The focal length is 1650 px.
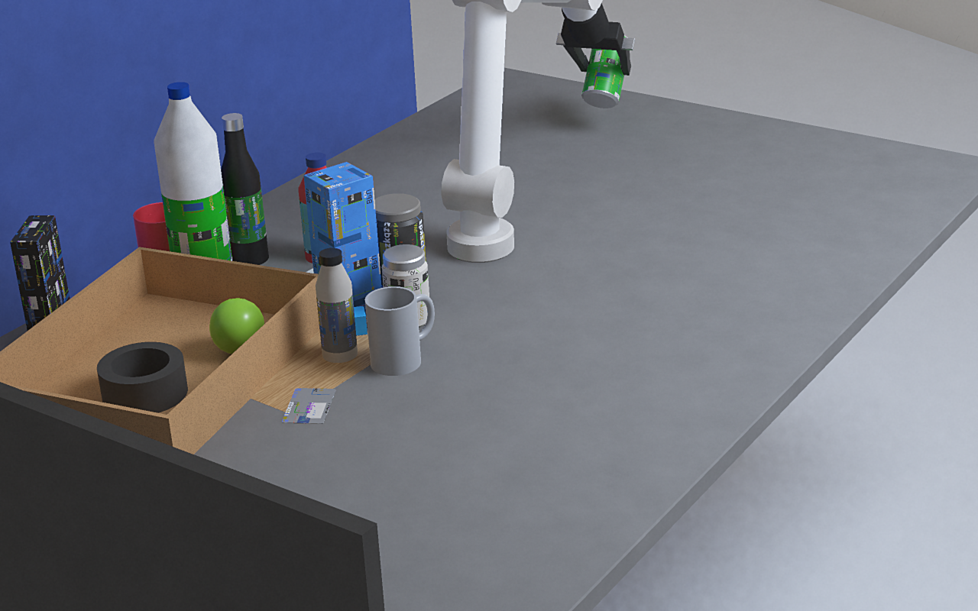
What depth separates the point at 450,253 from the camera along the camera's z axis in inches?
98.29

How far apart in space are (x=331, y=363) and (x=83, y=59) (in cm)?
76.3

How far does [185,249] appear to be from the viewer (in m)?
2.378

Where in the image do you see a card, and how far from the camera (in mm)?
(309,405), 2124 mm

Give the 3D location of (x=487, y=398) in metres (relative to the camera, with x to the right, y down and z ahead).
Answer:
(-0.002, 0.119, 2.125)

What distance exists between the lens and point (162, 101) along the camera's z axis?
280.6 cm

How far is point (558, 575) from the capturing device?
178.7 centimetres

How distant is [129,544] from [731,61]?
4213mm

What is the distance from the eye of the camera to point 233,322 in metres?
2.202

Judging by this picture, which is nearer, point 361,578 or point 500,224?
point 361,578

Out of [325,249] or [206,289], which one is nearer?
[325,249]

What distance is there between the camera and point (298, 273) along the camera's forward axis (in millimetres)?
2300

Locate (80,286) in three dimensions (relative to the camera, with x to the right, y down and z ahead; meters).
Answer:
(-0.679, -0.031, 2.747)

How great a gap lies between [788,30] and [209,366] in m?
3.926

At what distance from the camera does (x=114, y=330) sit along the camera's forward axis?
232.6 centimetres

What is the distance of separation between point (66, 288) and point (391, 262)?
472 millimetres

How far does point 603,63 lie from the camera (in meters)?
2.853

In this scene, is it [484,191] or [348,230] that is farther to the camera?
[484,191]

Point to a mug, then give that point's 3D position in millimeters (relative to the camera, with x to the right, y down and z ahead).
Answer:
(396,329), at (-121, 31, 2154)
